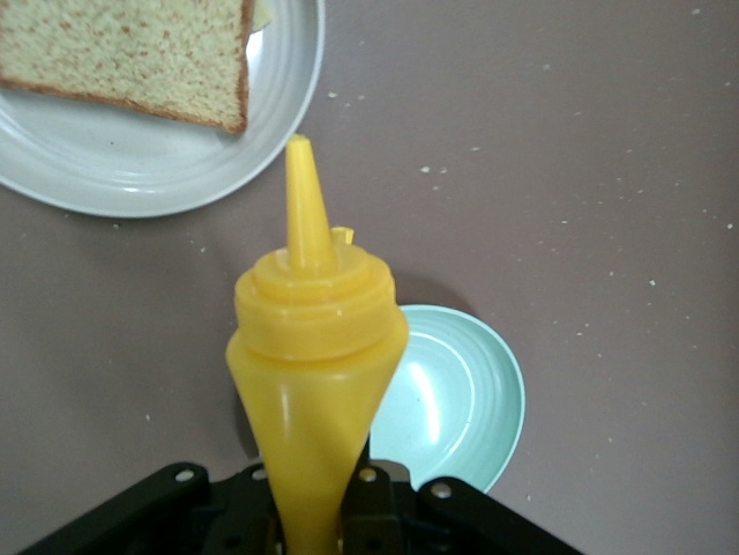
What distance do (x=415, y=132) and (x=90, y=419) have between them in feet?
0.925

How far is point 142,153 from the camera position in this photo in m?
0.250

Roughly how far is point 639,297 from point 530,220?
137mm

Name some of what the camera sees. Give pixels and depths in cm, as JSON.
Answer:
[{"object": "nozzle", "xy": [305, 207], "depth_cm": 9.8}]

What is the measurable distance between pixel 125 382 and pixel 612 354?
388 millimetres

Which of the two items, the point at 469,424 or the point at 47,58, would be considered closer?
the point at 47,58

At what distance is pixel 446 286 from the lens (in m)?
0.330

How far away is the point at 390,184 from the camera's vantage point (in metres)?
0.299

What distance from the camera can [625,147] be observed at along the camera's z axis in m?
0.341

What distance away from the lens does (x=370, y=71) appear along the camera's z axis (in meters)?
0.277

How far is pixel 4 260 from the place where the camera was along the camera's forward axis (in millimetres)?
249

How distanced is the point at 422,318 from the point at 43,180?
0.773 ft

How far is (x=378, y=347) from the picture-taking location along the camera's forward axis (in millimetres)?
107

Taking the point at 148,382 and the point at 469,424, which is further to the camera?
the point at 469,424

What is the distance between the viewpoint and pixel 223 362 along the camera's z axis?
0.300 m

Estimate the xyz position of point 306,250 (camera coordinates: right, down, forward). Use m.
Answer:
(-0.015, -0.007, 0.100)

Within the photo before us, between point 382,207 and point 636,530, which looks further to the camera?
point 636,530

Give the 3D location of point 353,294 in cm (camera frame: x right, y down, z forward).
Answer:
(-0.4, 0.3, 10.2)
